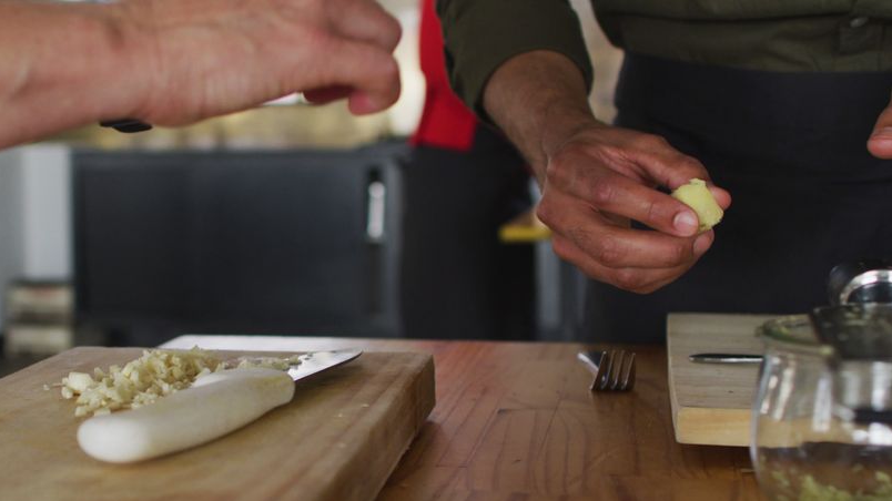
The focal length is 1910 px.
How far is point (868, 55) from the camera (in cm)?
154.6
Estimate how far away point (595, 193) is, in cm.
135.1
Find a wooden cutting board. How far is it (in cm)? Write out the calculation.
Location: (712, 382)
Edge pixels: (711, 445), (713, 314)
Size in pixels = √((713 − 711)² + (445 − 314)²) = 131 px
Actual size ≈ 8.6 cm
Depth = focal length × actual size ÷ size in pixels = 1910 × 8.6 ÷ 131 = 125.4 cm
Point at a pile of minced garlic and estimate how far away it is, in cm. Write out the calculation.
Location: (150, 378)
Edge pixels: (62, 395), (296, 357)
Size in pixels = √((296 − 62)² + (395 − 357)²) = 237 px
Actual size ≈ 15.3 cm
Depth = focal length × actual size ÷ size in pixels = 1910 × 15.3 ÷ 237 = 123.3 cm
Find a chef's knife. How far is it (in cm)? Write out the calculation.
Location: (200, 411)
Edge pixels: (84, 450), (360, 351)
Size in pixels = √((360 − 84)² + (450 − 351)²) = 293 px
Actual size ≈ 16.5 cm
Depth = focal length × actual size ÷ size in pixels = 1910 × 16.5 ÷ 293 = 107.6 cm
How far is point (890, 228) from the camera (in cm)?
157.8
